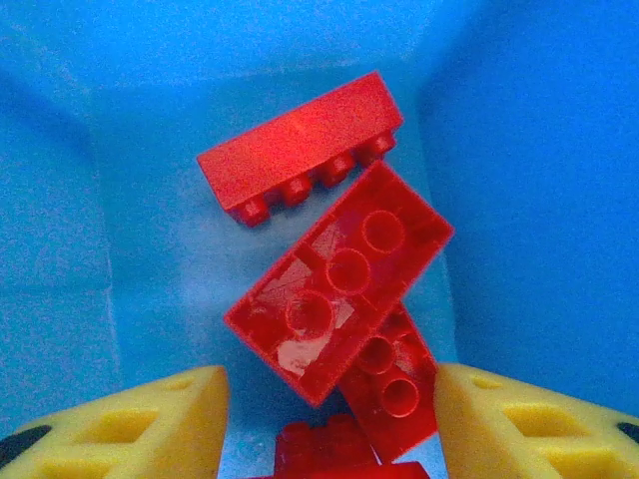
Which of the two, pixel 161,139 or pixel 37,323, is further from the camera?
pixel 161,139
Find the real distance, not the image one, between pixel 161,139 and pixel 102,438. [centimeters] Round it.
about 11 cm
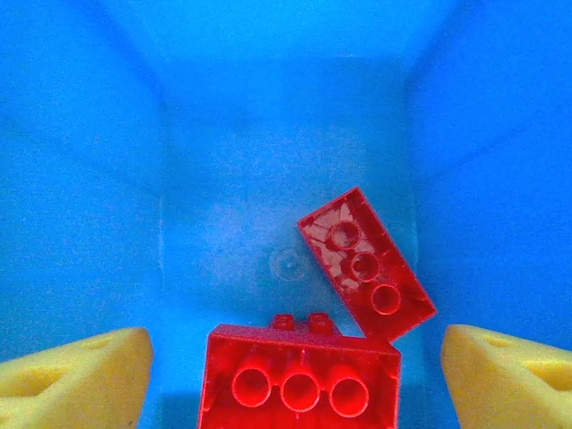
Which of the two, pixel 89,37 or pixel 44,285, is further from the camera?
pixel 89,37
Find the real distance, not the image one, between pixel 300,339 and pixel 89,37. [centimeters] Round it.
about 13 cm
